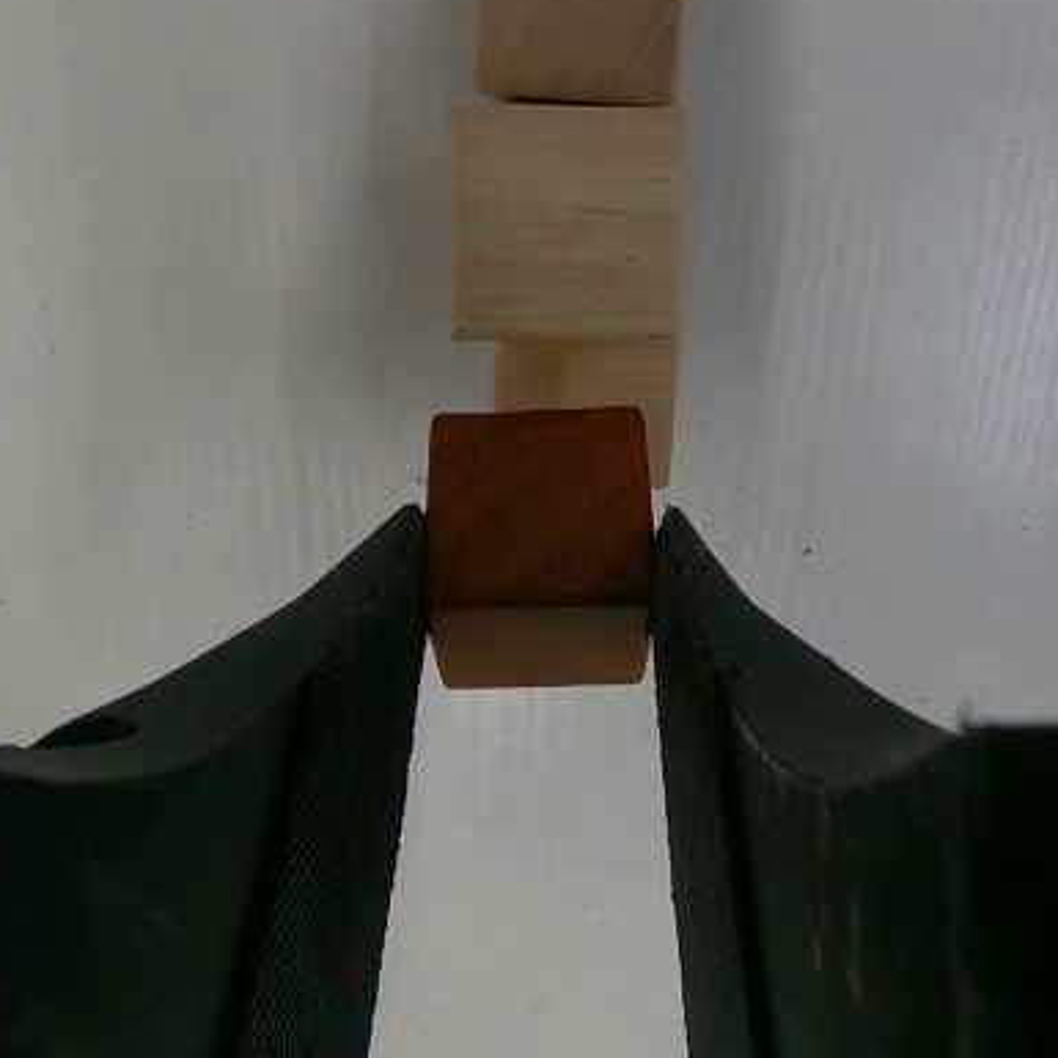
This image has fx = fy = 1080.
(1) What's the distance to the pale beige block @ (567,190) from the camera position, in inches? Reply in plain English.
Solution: Seen from the camera, the pale beige block @ (567,190) lies at a depth of 5.4 inches.
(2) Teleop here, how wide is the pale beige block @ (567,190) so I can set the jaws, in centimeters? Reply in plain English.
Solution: To grasp the pale beige block @ (567,190), the gripper must open about 2.9 centimeters.
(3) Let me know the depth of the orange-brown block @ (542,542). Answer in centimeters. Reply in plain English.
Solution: In this image, the depth of the orange-brown block @ (542,542) is roughly 13.8 centimeters.
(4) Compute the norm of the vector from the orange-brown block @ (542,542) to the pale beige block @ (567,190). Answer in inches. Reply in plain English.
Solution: The direct distance between the orange-brown block @ (542,542) and the pale beige block @ (567,190) works out to 1.8 inches.
